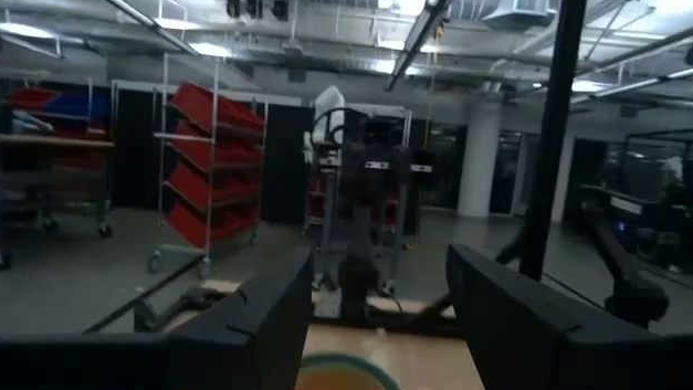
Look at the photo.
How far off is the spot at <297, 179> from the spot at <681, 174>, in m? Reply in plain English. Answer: distance from the spot at <681, 174> to the spot at <297, 179> is roughly 4.822m
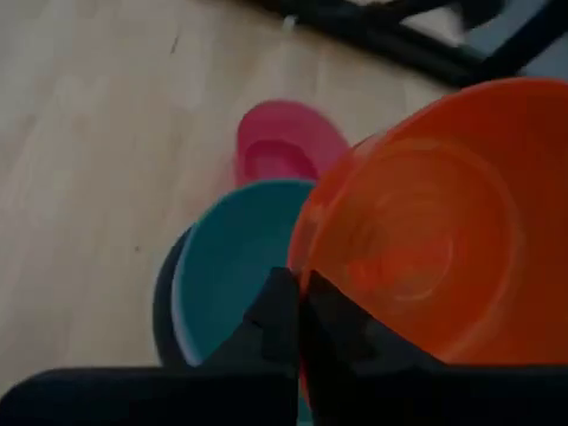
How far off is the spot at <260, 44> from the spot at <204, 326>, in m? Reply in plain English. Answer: distance from the spot at <204, 326> to the spot at <260, 44> is roughly 0.368m
